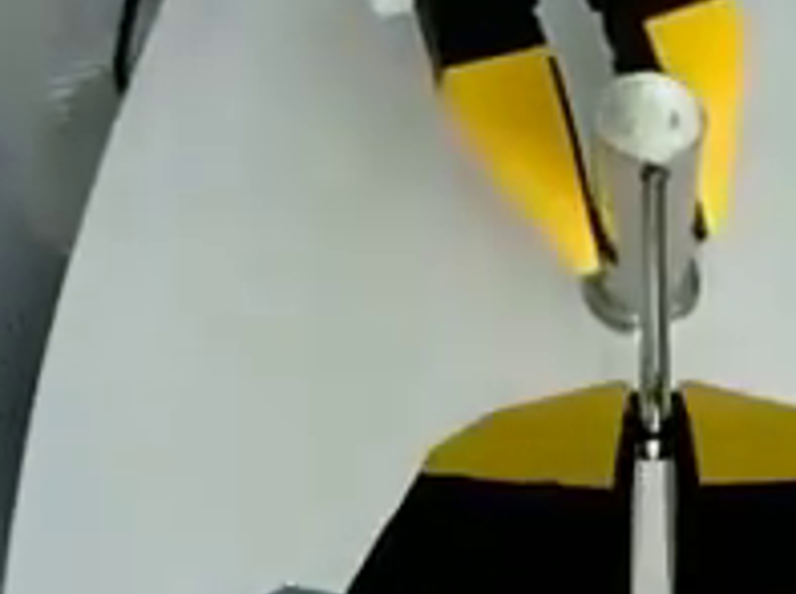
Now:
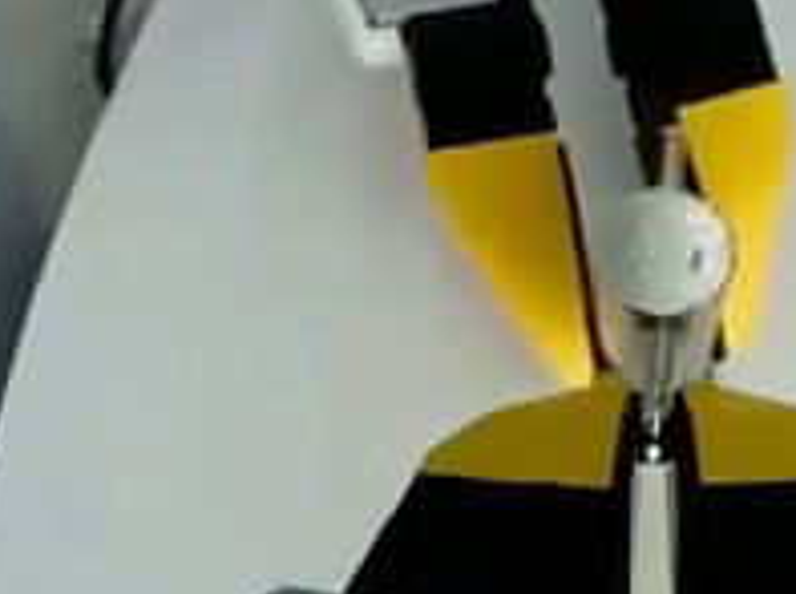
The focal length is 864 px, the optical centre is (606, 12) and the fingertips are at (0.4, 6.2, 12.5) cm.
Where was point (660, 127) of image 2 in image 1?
[632, 36]
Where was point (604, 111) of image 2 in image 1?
[584, 35]
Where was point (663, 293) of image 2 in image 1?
[649, 145]
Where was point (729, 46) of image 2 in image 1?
out of view
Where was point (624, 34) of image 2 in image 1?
out of view
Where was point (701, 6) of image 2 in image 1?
out of view
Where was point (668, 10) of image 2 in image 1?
out of view
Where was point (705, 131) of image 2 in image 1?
[668, 37]
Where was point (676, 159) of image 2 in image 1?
[647, 54]
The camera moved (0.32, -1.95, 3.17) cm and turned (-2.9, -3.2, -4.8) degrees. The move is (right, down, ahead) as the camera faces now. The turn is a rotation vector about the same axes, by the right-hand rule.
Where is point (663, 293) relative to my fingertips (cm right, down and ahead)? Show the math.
Same point in image 1: (649, 145)
Lens distortion: small
Without the rotation = (649, 145) rotated by (2.9, 3.2, 4.8) degrees = (688, 106)
Parallax in y = 106 - 293 = -187 px
Pixels from centre = 106 - 12 = 94 px
Depth = (focal length * move down - pixels from centre * move ahead) / parallax = (864 * (-1.95) - 94 * 3.17) / (-187) = (-1684.8 - 297.98) / (-187) = -1982.78 / (-187) = 10.6 cm
Right of the camera ≈ 0.7 cm
Down from the camera ≈ 3.6 cm
Offset = (right, down, depth) - fingertips = (0.7, 3.6, 10.6) - (0.4, 6.2, 12.5) = (0.3, -2.6, -1.9) cm
Is that point where the fingertips would close? no
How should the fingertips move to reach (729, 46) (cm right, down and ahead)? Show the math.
Same point in image 1: out of view, so can't triangulate
Depth ≈ 14.3 cm
Right of the camera = (x - centre x) * depth / focal length = (729 - 606) * 14.3 / 864 = 2.0 cm
Down from the camera = (y - centre y) * depth / focal length = (46 - 12) * 14.3 / 864 = 0.6 cm
Offset = (right, down, depth) - fingertips = (2.0, 0.6, 14.3) - (0.4, 6.2, 12.5) = (1.6, -5.6, 1.8) cm
Is that point where the fingertips would close? no
